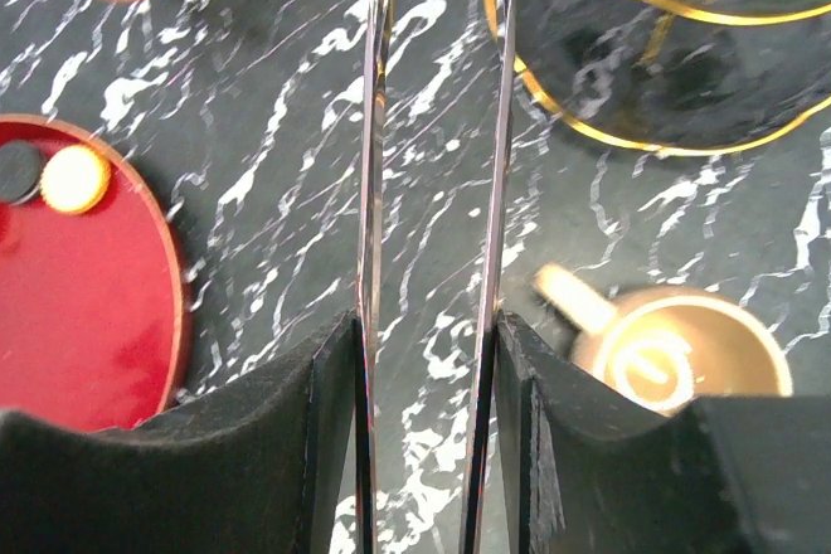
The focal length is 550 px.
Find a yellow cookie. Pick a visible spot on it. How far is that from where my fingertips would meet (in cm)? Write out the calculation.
Where the fingertips would meet: at (424, 322), depth ≈ 14.9 cm
Yellow cookie: at (76, 176), depth ≈ 38.9 cm
Forward = object depth - fingertip depth = 38.9 - 14.9 = 24.0 cm
Right of the fingertips ≈ -26.3 cm
Down from the fingertips ≈ -7.5 cm
Distance = sqrt(forward^2 + right^2 + down^2) = sqrt(24.0^2 + (-26.3)^2 + (-7.5)^2) = 36.4 cm
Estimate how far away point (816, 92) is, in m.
0.323
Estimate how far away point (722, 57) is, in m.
0.348
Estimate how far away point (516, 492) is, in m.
0.095
